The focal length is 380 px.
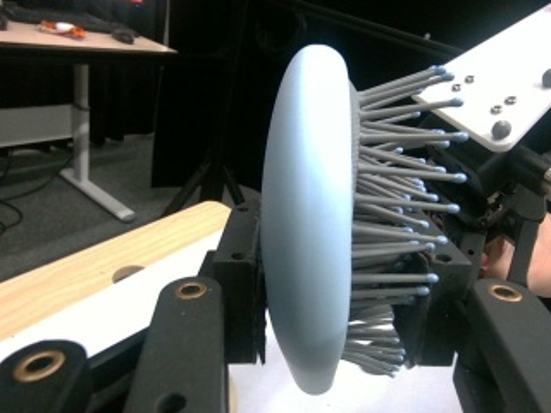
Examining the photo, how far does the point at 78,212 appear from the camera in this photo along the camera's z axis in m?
1.639

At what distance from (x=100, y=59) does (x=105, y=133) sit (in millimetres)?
1276

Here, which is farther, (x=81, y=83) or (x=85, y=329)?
(x=81, y=83)

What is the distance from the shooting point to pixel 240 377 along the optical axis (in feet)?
1.261

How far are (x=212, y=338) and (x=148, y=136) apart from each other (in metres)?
2.599

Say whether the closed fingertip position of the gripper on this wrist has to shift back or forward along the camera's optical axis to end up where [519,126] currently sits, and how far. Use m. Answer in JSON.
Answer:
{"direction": "forward", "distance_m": 0.040}

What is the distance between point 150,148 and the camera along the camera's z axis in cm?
233.7

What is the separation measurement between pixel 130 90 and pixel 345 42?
1.477m

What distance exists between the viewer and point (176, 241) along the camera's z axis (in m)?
0.582

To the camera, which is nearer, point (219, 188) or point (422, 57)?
point (422, 57)

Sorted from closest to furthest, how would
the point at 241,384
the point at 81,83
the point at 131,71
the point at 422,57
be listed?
the point at 241,384
the point at 422,57
the point at 81,83
the point at 131,71

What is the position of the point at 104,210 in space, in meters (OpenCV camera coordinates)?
(-0.760, 0.019, 1.690)

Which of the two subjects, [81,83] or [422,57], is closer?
[422,57]

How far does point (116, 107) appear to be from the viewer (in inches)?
86.78

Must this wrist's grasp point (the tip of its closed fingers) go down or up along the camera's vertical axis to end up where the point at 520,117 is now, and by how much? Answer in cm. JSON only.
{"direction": "up", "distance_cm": 4.6}

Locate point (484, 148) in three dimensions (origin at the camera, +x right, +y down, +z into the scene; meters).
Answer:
(0.100, -0.027, 0.173)

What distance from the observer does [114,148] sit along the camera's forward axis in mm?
2221

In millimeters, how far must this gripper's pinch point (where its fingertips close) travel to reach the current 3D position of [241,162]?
1479

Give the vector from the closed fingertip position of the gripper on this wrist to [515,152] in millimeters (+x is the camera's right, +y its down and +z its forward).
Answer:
(95, -32, 52)

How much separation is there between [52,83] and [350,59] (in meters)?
1.291

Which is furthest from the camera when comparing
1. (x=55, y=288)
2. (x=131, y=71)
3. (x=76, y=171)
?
(x=131, y=71)

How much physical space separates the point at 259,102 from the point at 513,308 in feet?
4.738

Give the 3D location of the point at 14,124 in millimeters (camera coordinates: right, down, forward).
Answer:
(-1009, -317, 1481)

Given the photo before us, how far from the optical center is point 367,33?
1.170 metres

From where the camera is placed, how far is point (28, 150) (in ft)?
6.442

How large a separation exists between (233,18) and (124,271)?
1.115 metres

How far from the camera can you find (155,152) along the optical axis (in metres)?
1.654
